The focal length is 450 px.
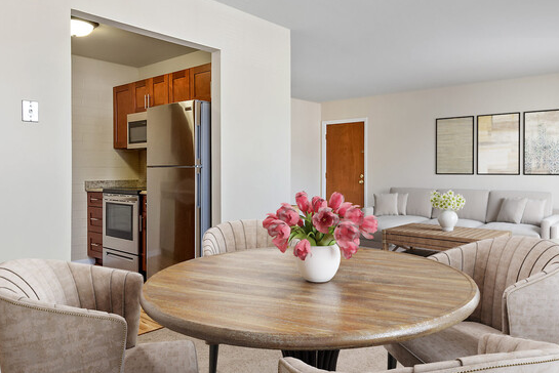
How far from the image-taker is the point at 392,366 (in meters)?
2.09

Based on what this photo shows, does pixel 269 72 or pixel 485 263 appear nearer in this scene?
pixel 485 263

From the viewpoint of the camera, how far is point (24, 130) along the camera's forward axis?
2.56 metres

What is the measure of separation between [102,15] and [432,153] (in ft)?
17.4

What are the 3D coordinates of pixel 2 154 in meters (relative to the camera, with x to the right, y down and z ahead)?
(-1.43, -0.17, 2.49)

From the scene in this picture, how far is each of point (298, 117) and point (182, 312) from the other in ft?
23.1

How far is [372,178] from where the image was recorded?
25.0 feet

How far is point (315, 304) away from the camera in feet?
4.19

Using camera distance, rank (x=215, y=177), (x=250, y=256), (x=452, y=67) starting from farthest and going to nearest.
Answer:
(x=452, y=67)
(x=215, y=177)
(x=250, y=256)

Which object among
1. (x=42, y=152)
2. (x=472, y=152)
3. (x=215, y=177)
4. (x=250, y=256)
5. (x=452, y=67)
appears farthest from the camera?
(x=472, y=152)

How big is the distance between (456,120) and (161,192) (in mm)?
4604

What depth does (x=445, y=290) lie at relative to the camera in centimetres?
139

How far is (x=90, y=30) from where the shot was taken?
3890 millimetres

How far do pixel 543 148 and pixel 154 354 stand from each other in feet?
19.2

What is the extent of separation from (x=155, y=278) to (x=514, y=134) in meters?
5.84

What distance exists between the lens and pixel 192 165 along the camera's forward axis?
359 centimetres

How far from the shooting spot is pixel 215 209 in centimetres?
361

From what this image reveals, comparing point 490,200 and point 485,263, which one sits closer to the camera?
point 485,263

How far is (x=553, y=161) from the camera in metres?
5.70

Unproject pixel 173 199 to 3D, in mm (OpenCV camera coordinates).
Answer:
(-850, 104, 3792)

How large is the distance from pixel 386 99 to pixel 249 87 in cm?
424

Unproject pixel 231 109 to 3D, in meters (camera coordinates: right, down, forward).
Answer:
(-0.37, -0.61, 3.59)

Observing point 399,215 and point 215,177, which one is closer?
point 215,177
